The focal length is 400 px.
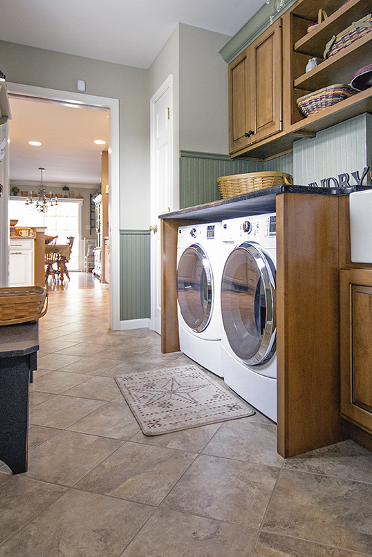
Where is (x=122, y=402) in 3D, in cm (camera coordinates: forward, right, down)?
(206, -30, 59)

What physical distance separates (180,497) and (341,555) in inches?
18.7

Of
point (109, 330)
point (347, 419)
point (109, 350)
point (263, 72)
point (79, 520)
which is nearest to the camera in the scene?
point (79, 520)

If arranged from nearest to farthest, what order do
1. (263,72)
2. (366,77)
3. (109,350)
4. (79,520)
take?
(79,520)
(366,77)
(263,72)
(109,350)

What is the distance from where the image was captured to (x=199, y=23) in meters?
2.88

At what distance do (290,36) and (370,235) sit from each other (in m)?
1.60

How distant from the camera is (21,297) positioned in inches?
66.7

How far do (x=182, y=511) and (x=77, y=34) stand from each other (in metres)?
3.34

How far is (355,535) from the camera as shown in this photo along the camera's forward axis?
3.56ft

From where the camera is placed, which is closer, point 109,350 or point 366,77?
point 366,77

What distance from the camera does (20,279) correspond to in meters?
6.76

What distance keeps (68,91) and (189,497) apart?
10.9 feet

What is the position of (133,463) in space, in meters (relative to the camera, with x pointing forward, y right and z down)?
(1.50, -0.18, 0.64)

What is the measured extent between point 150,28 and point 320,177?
6.02ft

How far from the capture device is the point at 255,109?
2.68m

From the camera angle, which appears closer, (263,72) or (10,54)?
(263,72)

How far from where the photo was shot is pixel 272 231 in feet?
5.26

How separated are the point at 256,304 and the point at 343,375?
45cm

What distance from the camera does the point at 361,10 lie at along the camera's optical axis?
6.04ft

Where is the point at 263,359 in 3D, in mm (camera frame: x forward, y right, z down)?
(1699, 329, 331)

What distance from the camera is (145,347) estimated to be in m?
3.09

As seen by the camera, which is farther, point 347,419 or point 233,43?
point 233,43

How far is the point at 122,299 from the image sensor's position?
371cm
